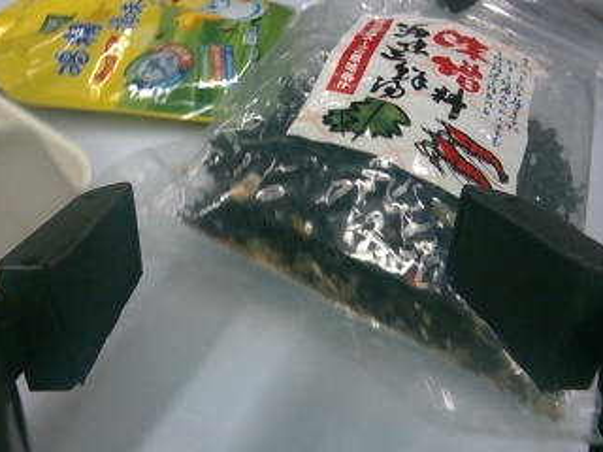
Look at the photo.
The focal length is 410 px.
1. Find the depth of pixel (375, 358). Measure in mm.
158 millimeters
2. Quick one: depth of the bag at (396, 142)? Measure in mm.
182 millimeters
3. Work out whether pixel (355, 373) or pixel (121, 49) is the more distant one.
pixel (121, 49)
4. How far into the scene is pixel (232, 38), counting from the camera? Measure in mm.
245 millimeters
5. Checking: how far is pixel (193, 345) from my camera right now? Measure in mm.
155 millimeters
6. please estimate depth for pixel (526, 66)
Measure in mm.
235 millimeters
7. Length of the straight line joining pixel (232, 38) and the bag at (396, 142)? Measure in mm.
129 millimeters
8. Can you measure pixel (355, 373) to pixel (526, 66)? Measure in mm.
195 millimeters
